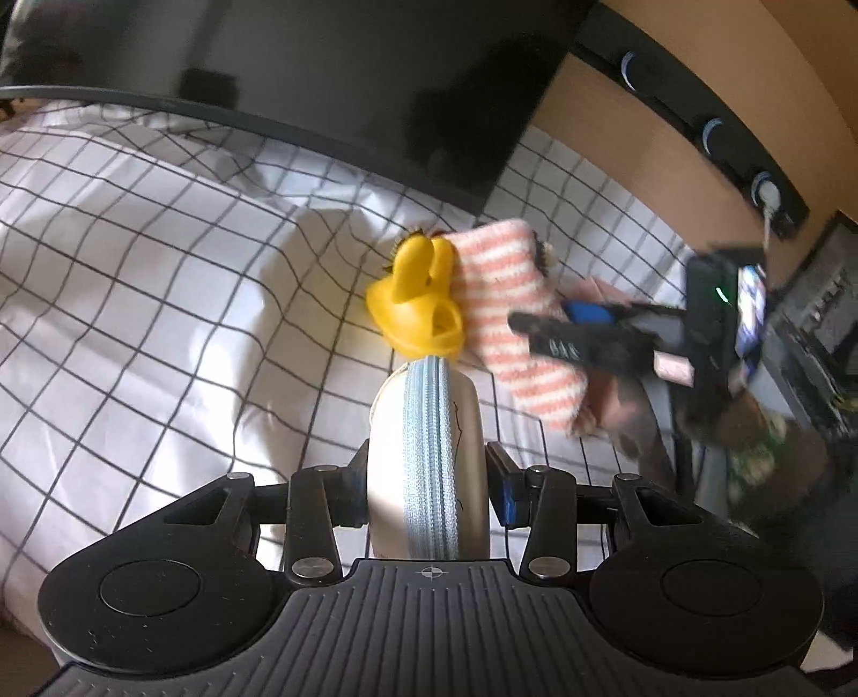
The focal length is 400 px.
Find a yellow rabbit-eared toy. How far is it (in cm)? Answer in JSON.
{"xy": [418, 300], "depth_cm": 31.7}
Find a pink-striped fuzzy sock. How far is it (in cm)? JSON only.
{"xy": [497, 290], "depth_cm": 33.5}
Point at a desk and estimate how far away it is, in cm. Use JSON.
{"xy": [133, 257], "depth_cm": 22.5}
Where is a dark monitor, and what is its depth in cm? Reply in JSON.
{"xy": [348, 80], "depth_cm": 30.0}
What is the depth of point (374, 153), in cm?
34.3
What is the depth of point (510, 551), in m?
0.24
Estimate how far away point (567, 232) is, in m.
0.50
